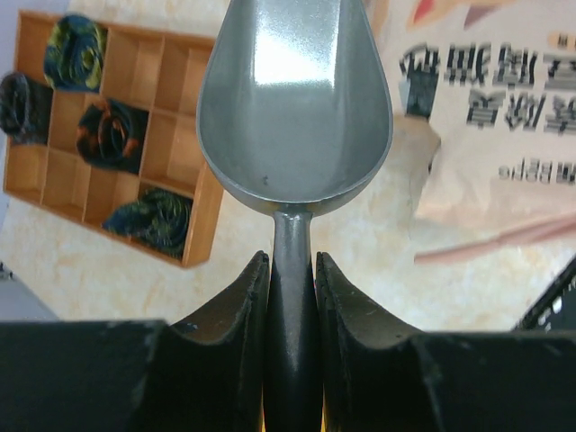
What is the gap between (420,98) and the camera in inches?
9.67

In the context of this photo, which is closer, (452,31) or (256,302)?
(256,302)

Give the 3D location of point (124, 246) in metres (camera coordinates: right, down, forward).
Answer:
(-0.244, 0.043, 0.509)

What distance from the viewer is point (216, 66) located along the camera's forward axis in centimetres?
16.2

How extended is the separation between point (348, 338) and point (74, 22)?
530 mm

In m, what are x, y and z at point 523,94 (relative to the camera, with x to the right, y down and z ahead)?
(0.154, -0.082, 0.232)

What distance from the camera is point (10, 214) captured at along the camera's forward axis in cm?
60.1

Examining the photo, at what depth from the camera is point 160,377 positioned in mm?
37

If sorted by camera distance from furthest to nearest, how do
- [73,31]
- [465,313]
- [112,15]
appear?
[112,15], [73,31], [465,313]

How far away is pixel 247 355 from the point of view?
0.259 ft

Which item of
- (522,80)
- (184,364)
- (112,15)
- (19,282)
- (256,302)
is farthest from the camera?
(19,282)

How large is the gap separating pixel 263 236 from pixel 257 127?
25.9 centimetres

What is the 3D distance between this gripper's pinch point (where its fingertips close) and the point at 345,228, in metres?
0.246

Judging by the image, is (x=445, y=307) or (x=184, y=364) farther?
(x=445, y=307)

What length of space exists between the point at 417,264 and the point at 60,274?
548 millimetres

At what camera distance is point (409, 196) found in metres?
0.360

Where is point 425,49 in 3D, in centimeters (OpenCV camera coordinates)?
(9.3, -11.8, 24.5)

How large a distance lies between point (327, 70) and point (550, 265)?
0.946ft

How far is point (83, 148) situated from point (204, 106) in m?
0.348

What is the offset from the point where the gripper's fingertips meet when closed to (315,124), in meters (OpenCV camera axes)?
(0.011, -0.065, 0.027)

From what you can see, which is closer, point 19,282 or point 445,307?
point 445,307

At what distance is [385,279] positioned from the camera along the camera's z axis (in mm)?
378

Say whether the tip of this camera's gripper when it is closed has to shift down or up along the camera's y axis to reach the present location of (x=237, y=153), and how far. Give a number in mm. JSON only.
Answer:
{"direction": "up", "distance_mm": 49}

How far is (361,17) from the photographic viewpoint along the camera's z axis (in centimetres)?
17.1

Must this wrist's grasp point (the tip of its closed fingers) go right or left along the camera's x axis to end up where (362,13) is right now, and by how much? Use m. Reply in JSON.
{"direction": "right", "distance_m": 0.033}

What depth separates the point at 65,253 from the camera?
558 mm

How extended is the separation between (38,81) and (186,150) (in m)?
0.251
